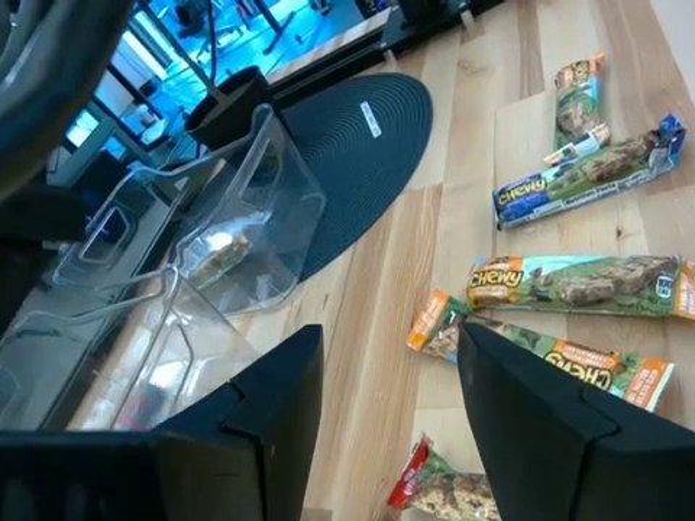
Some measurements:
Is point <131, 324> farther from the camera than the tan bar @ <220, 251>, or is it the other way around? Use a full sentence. Looking at point <131, 324> and the tan bar @ <220, 251>, the one further back is point <131, 324>.
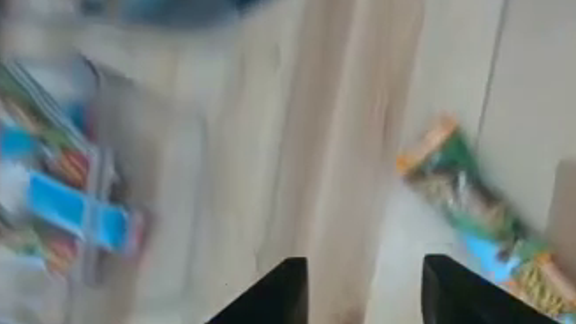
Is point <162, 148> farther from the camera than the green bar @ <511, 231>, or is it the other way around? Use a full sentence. Looking at point <162, 148> and the green bar @ <511, 231>, the one further back is point <162, 148>.
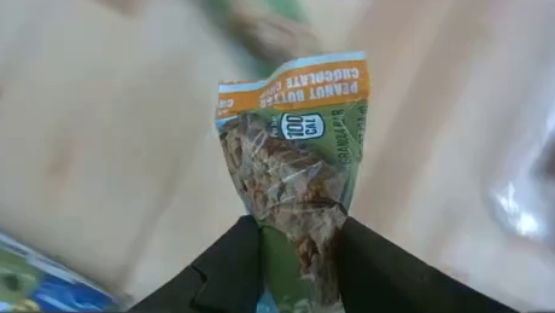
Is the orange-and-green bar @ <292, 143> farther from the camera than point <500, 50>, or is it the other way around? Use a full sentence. Looking at the orange-and-green bar @ <292, 143> and point <500, 50>, the one further back is point <500, 50>.
